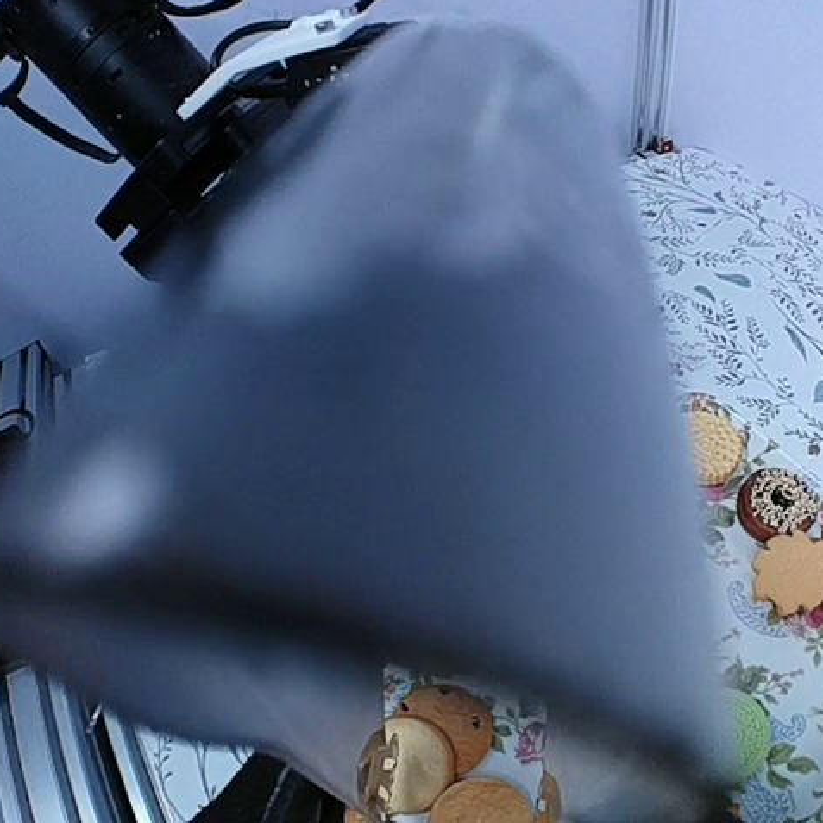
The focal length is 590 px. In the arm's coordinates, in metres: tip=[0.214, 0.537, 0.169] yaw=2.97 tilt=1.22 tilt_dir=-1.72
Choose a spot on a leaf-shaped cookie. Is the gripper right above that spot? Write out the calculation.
Leaf-shaped cookie: pixel (794, 571)
Spot straight below the gripper: (484, 798)
Error right in the image ≈ 0.155 m
Error up in the image ≈ 0.082 m
Image right, in the arm's axes = (cos(yaw), sin(yaw)) = (cos(2.97), sin(2.97)) = (-0.985, 0.171)
Image up, in the arm's axes = (-sin(yaw), cos(yaw)) = (-0.171, -0.985)
Move = error right × image right + error up × image up = 0.155 × (-0.985, 0.171) + 0.082 × (-0.171, -0.985) = (-0.167, -0.054) m
New position = tip + move = (0.214, 0.537) + (-0.167, -0.054) = (0.047, 0.483) m
Distance to move = √((-0.167)² + (-0.054)²) = 0.176 m
Lined up (within 0.02 m)? 0.176 ≥ 0.02, so no
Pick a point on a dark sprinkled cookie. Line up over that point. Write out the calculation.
Dark sprinkled cookie: pixel (779, 502)
Spot straight below the gripper: (484, 798)
Error right in the image ≈ 0.161 m
Error up in the image ≈ 0.122 m
Image right, in the arm's axes = (cos(yaw), sin(yaw)) = (cos(2.97), sin(2.97)) = (-0.985, 0.171)
Image up, in the arm's axes = (-sin(yaw), cos(yaw)) = (-0.171, -0.985)
Move = error right × image right + error up × image up = 0.161 × (-0.985, 0.171) + 0.122 × (-0.171, -0.985) = (-0.179, -0.093) m
New position = tip + move = (0.214, 0.537) + (-0.179, -0.093) = (0.035, 0.444) m
Distance to move = √((-0.179)² + (-0.093)²) = 0.202 m
Lined up already (within 0.02 m)? 0.202 ≥ 0.02, so no
